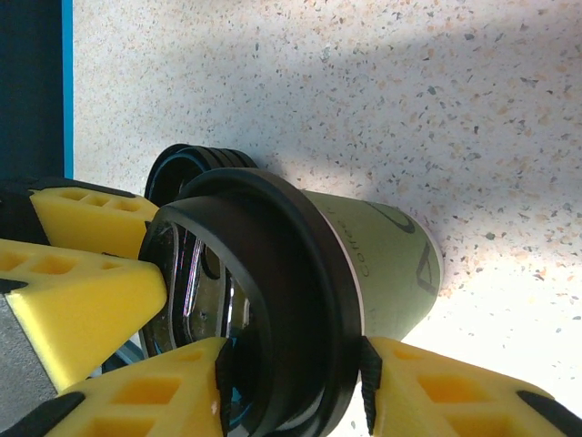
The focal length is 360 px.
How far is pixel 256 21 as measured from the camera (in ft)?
0.82

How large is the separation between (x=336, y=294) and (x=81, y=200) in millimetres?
116

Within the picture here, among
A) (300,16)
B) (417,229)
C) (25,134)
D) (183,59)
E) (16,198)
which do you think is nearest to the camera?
(16,198)

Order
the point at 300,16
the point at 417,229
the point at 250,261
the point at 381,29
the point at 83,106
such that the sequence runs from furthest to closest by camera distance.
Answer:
the point at 83,106 > the point at 300,16 > the point at 381,29 > the point at 417,229 > the point at 250,261

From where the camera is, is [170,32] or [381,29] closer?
[381,29]

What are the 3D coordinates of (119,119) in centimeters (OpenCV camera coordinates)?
(-20.0, -11.9, 40.9)

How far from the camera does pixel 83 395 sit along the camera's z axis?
6.2 centimetres

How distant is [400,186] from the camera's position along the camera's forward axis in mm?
185

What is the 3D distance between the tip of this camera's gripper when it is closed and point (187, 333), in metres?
0.04

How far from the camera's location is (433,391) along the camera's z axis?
70mm

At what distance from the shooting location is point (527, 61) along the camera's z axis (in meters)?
0.15

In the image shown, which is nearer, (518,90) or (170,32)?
(518,90)

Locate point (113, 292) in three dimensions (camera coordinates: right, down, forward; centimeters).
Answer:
(-5.2, 2.0, 10.3)

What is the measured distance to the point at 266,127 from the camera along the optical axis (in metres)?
0.25

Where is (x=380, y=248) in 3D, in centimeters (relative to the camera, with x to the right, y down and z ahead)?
(3.1, 0.9, 12.7)

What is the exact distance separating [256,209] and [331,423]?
0.06 metres

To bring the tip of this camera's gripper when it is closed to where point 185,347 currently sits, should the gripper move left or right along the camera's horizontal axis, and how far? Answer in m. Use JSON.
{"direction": "left", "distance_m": 0.026}

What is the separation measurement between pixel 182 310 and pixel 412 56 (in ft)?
0.53

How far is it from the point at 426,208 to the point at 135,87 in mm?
338

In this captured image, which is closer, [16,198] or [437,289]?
[16,198]

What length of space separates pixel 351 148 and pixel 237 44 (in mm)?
133

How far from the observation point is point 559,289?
0.466 feet

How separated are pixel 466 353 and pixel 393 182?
0.297 ft

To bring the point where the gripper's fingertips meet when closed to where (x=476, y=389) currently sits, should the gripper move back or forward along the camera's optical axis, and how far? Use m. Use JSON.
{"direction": "back", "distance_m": 0.028}

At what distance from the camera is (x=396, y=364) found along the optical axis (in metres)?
0.07

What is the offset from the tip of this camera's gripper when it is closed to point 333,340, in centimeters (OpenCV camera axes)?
(0.9, -0.5, -0.4)

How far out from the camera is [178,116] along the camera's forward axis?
1.064ft
